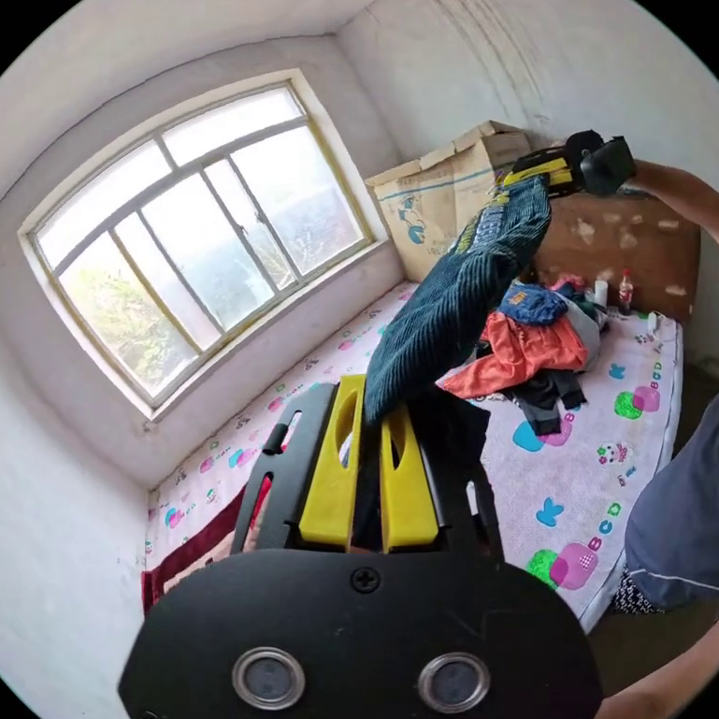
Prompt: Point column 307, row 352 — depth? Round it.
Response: 103 inches

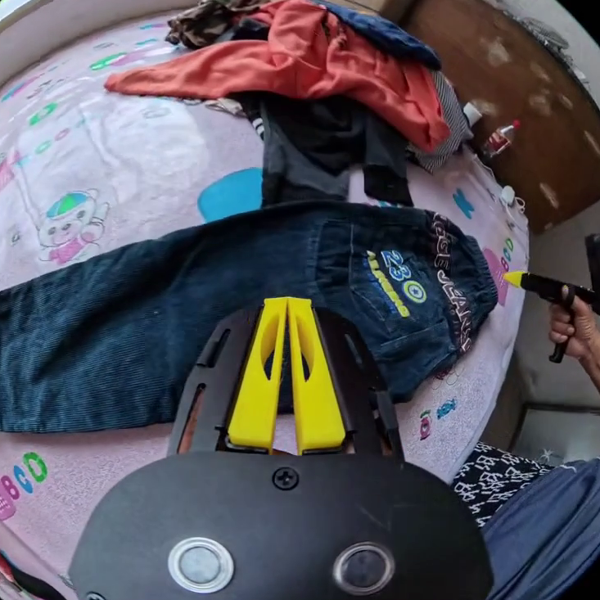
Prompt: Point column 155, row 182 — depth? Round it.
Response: 12 inches

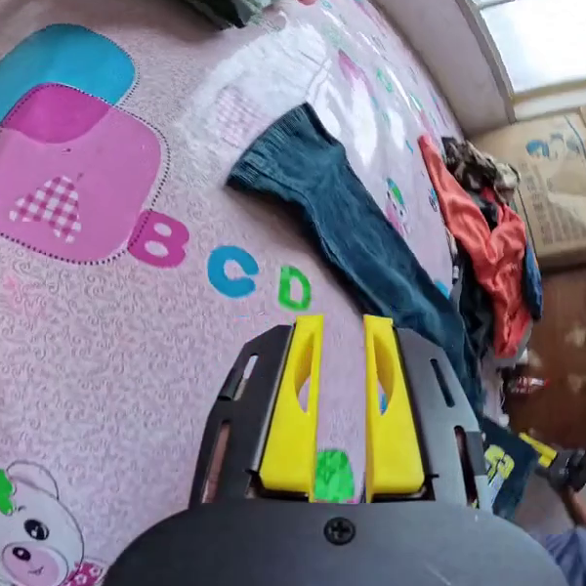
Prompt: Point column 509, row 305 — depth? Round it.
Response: 34 inches

